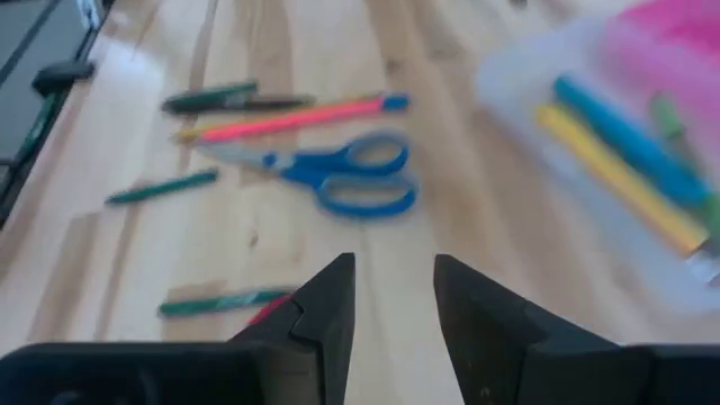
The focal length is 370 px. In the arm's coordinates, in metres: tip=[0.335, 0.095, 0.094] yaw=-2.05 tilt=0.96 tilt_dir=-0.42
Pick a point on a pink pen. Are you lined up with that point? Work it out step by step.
Pink pen: pixel (394, 101)
Going straight down, the gripper lands at: (397, 353)
Offset right in the picture ≈ 0.009 m
Offset up in the picture ≈ 0.200 m
Picture right, in the arm's axes = (cos(yaw), sin(yaw)) = (cos(-2.05), sin(-2.05)) = (-0.461, -0.887)
Picture up, in the arm's axes = (-sin(yaw), cos(yaw)) = (0.887, -0.461)
Move = offset right × picture right + offset up × picture up = 0.009 × (-0.461, -0.887) + 0.200 × (0.887, -0.461) = (0.173, -0.100) m
Goal = tip + move = (0.335, 0.095) + (0.173, -0.100) = (0.508, -0.005) m
Length of the move = √(0.173² + (-0.100)²) = 0.200 m
Lined up (within 0.02 m)? 0.200 ≥ 0.02, so no
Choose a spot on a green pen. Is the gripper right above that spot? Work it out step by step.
Green pen: pixel (204, 178)
Going straight down, the gripper lands at: (397, 353)
Offset right in the picture ≈ -0.142 m
Offset up in the picture ≈ 0.132 m
Picture right, in the arm's axes = (cos(yaw), sin(yaw)) = (cos(-2.05), sin(-2.05)) = (-0.461, -0.887)
Picture up, in the arm's axes = (-sin(yaw), cos(yaw)) = (0.887, -0.461)
Move = offset right × picture right + offset up × picture up = -0.142 × (-0.461, -0.887) + 0.132 × (0.887, -0.461) = (0.183, 0.065) m
Goal = tip + move = (0.335, 0.095) + (0.183, 0.065) = (0.518, 0.160) m
Length of the move = √(0.183² + 0.065²) = 0.194 m
Lined up (within 0.02 m)? 0.194 ≥ 0.02, so no
